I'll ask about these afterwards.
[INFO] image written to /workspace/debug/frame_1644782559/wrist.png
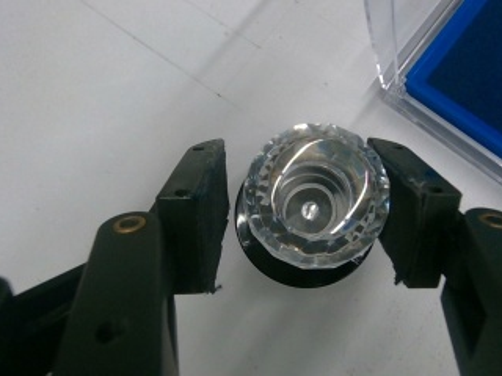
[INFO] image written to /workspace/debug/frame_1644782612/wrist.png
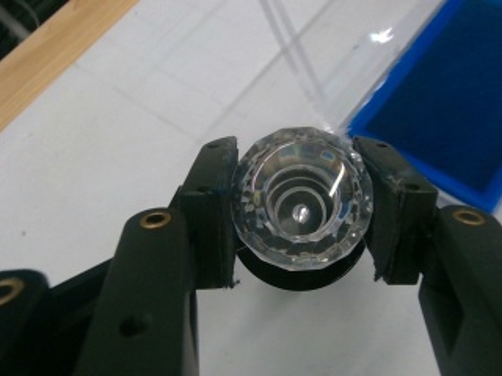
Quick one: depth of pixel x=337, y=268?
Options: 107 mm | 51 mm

107 mm

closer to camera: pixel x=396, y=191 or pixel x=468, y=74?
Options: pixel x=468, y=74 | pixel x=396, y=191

pixel x=396, y=191

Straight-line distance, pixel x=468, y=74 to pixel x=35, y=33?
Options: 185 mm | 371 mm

371 mm

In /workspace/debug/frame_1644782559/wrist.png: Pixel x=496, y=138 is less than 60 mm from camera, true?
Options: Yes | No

No

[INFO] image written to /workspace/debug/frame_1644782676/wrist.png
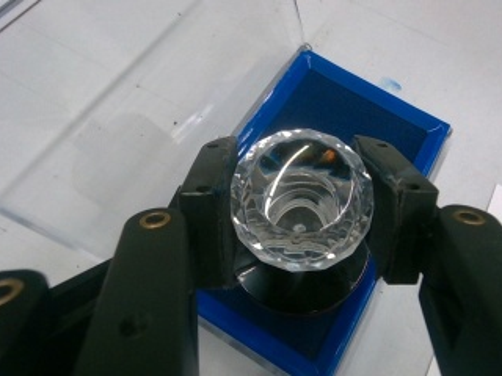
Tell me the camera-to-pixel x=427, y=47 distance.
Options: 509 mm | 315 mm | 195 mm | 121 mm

195 mm

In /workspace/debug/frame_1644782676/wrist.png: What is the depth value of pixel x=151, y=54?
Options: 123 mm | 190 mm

190 mm

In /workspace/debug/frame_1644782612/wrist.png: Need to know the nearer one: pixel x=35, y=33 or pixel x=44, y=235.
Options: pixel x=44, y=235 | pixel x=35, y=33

pixel x=44, y=235

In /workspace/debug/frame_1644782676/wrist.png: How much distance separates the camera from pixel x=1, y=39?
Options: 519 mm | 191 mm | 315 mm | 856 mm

191 mm

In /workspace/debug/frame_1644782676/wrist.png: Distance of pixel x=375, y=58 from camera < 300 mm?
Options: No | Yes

Yes

